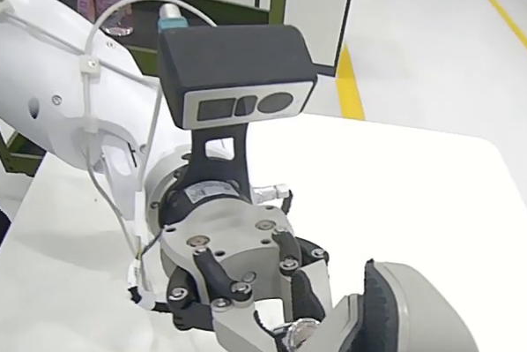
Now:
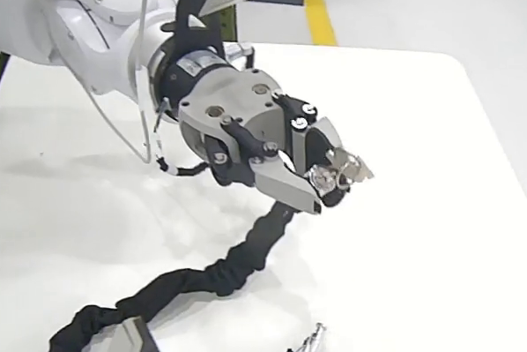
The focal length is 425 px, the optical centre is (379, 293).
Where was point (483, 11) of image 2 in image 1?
[501, 95]
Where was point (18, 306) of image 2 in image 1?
out of view
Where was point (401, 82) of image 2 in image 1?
[439, 161]
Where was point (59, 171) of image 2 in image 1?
[110, 219]
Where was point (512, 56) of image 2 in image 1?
[526, 137]
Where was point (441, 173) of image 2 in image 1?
[476, 250]
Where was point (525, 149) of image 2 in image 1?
out of view
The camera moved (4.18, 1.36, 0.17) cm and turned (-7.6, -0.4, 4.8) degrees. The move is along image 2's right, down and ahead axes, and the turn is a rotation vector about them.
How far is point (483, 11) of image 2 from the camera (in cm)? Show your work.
Same point in image 1: (501, 95)
Lens distortion: too large to triangulate
Estimated depth ≈ 213.2 cm
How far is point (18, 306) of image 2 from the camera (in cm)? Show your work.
Same point in image 1: out of view, so can't triangulate
Estimated depth ≈ 35.0 cm
